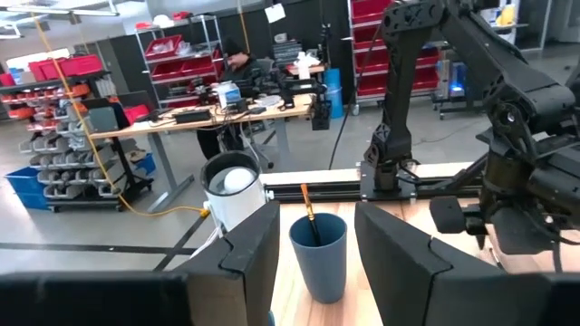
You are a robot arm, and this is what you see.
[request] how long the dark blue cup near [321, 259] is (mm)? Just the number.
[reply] 132
